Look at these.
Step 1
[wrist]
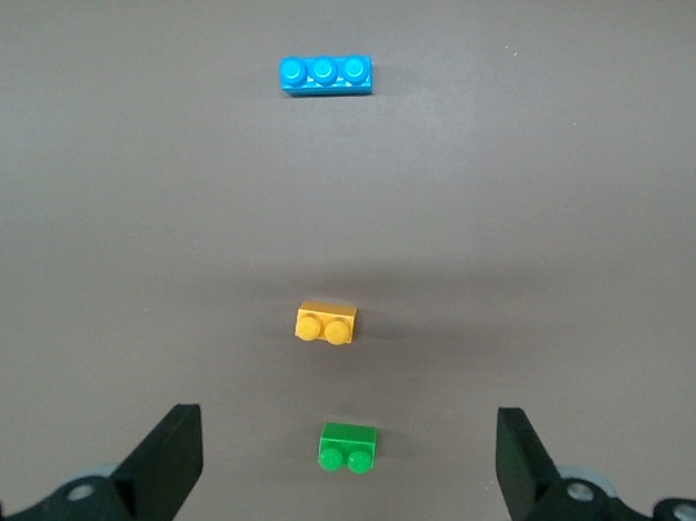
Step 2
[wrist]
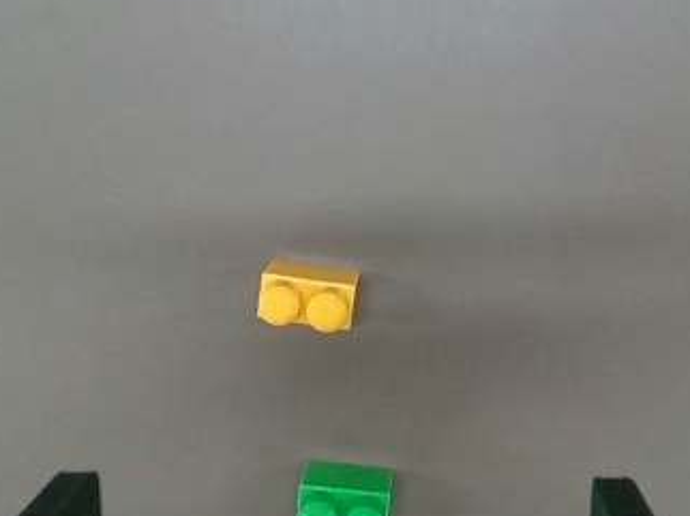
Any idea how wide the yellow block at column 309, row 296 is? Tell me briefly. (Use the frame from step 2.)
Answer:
For the yellow block at column 309, row 296, the width is 3.7 centimetres.
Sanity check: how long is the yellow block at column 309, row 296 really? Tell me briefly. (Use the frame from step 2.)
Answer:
The maximum extent of the yellow block at column 309, row 296 is roughly 6.2 centimetres.
